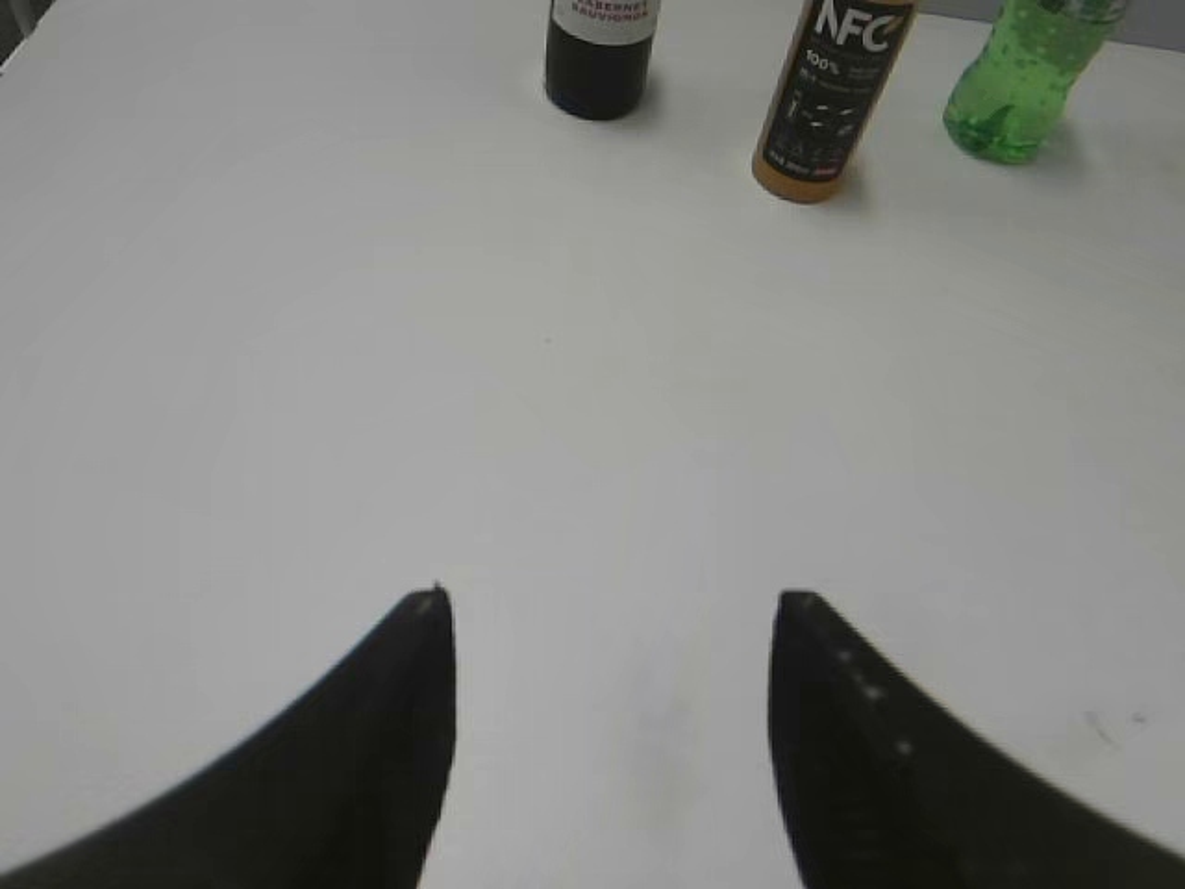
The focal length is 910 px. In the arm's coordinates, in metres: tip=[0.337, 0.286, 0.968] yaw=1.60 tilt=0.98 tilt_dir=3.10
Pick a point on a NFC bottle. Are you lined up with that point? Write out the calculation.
NFC bottle: pixel (834, 93)
Going straight down, the gripper lands: below the image
Error right in the image ~ 0.129 m
Error up in the image ~ 0.357 m
Image right, in the arm's axes = (cos(yaw), sin(yaw)) = (cos(1.60), sin(1.60)) = (-0.029, 1.000)
Image up, in the arm's axes = (-sin(yaw), cos(yaw)) = (-1.000, -0.029)
Move = error right * image right + error up * image up = 0.129 * (-0.029, 1.000) + 0.357 * (-1.000, -0.029) = (-0.361, 0.119) m
New position = tip + move = (0.337, 0.286) + (-0.361, 0.119) = (-0.024, 0.405) m
Distance to move = sqrt((-0.361)**2 + 0.119**2) = 0.380 m
Lined up (within 0.02 m)? 0.380 >= 0.02, so no
